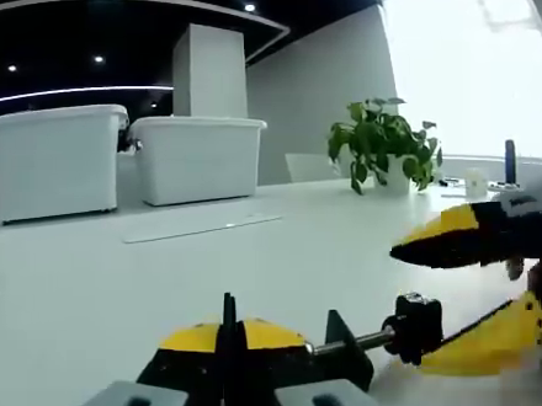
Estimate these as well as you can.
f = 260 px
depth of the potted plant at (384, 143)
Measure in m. 0.739 metres
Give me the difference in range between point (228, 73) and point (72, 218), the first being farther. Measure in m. 2.389 metres
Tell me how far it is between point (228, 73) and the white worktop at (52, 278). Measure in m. 3.191 metres
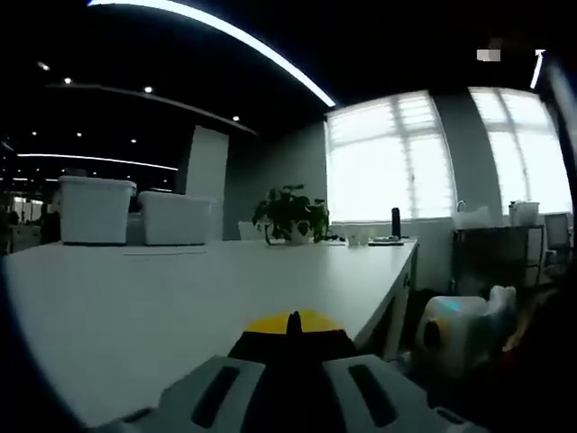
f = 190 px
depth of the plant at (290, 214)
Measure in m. 0.943 metres
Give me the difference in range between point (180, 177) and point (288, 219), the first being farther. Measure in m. 1.888 metres
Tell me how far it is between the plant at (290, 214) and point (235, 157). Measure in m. 3.865 metres
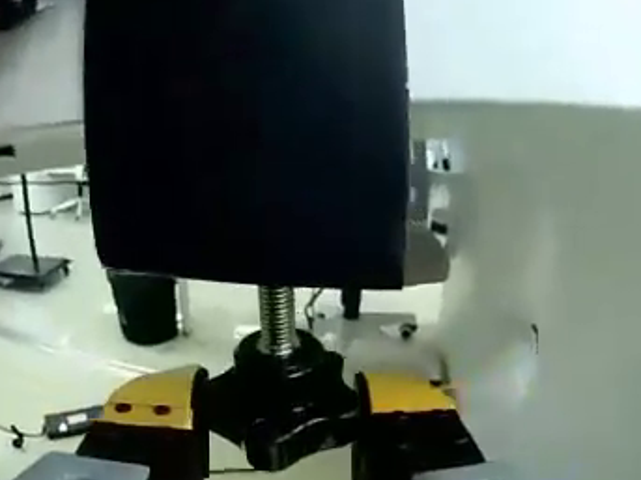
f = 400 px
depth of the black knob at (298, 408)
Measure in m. 0.092 metres
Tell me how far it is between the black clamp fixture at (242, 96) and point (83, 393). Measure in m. 1.298 metres
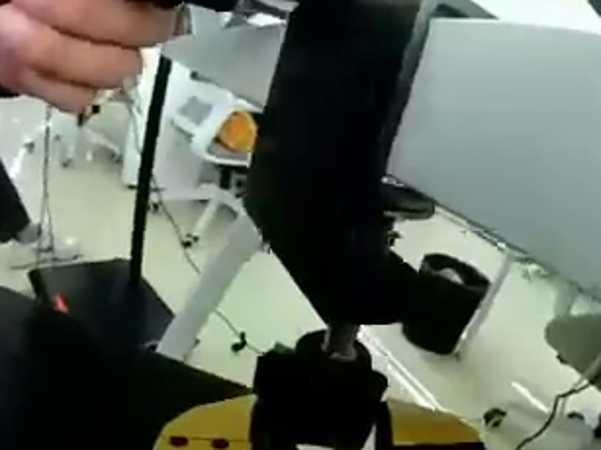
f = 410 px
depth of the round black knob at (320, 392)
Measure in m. 0.099 metres
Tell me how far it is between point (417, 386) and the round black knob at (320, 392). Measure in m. 1.272 metres
